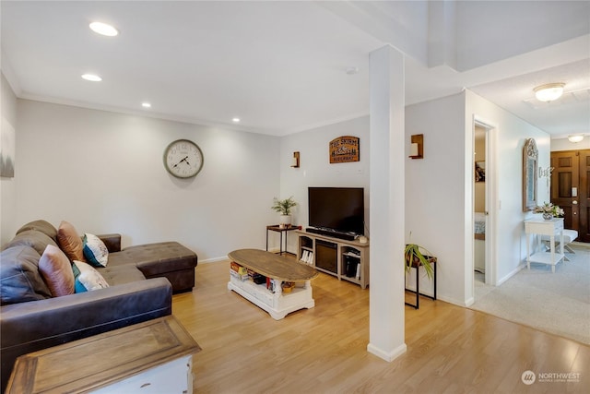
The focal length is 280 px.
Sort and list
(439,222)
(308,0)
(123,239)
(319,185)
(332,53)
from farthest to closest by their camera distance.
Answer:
1. (319,185)
2. (123,239)
3. (439,222)
4. (332,53)
5. (308,0)

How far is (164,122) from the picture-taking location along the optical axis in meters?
4.23

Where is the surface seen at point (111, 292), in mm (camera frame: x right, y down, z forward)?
(-1133, 585, 1712)

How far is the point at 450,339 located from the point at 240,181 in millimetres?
3871

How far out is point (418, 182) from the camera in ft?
10.8

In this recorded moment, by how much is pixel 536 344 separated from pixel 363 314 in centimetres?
138

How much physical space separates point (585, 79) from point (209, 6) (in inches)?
142

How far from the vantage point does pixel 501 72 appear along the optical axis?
2.47 meters

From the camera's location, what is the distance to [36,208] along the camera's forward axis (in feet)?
10.9

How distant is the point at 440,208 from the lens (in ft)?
10.2

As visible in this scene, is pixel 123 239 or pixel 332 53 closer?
pixel 332 53

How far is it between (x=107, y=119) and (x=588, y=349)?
18.3ft

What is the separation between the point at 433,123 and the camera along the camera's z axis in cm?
315

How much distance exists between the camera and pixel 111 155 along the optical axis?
3.81 meters

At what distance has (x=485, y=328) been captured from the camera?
2.52m

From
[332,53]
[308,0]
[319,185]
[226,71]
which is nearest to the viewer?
[308,0]

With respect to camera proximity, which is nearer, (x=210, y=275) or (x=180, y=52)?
(x=180, y=52)

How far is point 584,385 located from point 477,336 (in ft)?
2.16

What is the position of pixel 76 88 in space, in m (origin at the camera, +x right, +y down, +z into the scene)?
(-2.41, -1.20, 3.07)

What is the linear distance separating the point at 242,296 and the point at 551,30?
3.61 metres

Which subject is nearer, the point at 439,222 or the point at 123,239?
the point at 439,222

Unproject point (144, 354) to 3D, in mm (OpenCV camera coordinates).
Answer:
(-703, 735, 1296)

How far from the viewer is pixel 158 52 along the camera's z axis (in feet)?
7.38
